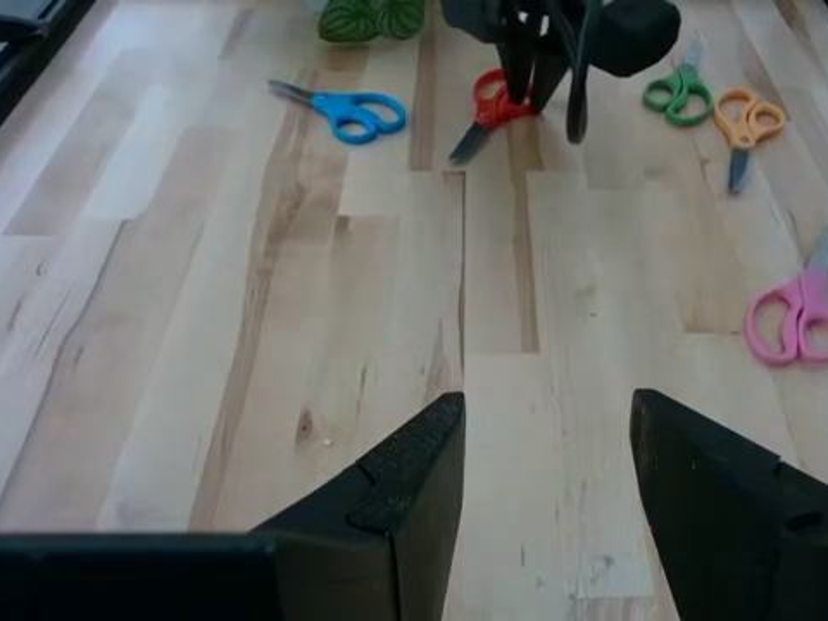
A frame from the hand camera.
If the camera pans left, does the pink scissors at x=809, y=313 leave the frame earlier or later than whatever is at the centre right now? earlier
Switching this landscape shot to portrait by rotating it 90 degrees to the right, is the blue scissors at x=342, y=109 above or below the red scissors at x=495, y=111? above
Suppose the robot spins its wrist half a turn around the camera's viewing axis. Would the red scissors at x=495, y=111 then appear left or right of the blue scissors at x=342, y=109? left
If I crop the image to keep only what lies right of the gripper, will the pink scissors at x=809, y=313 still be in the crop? yes
